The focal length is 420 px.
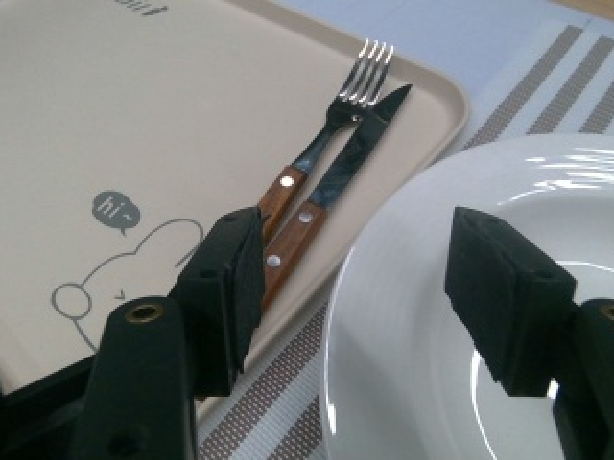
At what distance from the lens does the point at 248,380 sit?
16.7 centimetres

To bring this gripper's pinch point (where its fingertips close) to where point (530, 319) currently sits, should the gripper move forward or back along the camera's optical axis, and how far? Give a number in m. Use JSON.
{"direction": "back", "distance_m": 0.042}

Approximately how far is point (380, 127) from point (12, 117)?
0.753 feet

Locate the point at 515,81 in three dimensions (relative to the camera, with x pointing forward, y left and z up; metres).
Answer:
(0.254, -0.130, 0.093)

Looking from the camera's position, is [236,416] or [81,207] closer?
[236,416]

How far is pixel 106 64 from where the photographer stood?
29.1 cm

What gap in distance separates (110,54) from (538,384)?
0.32 meters

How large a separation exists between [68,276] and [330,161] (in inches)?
5.52

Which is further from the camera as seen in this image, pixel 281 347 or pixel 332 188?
pixel 332 188

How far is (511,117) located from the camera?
0.777 ft

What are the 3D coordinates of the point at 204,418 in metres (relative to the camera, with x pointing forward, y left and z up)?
(0.160, 0.039, -0.072)

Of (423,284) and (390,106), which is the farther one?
(390,106)

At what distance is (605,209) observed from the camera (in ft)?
0.56

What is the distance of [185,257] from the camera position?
19.9 cm

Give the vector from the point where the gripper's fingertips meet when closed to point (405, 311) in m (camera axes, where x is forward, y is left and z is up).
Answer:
(0.035, -0.022, -0.023)

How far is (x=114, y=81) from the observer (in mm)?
279

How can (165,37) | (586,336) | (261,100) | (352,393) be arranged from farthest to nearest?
(165,37)
(261,100)
(352,393)
(586,336)

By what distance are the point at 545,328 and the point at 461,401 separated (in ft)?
0.29

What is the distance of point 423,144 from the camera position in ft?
0.74

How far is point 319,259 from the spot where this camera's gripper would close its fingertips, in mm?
81

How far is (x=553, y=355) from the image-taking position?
7.1 centimetres

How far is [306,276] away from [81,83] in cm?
21.3

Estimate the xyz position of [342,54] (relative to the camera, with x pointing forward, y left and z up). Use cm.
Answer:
(27.4, -2.4, 11.6)

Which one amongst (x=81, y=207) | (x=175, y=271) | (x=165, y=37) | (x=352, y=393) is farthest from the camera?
(x=165, y=37)

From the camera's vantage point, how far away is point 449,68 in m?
0.27

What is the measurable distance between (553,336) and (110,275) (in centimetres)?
18.5

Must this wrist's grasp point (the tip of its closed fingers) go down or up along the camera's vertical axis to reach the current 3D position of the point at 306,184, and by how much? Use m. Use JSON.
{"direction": "up", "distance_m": 0.030}
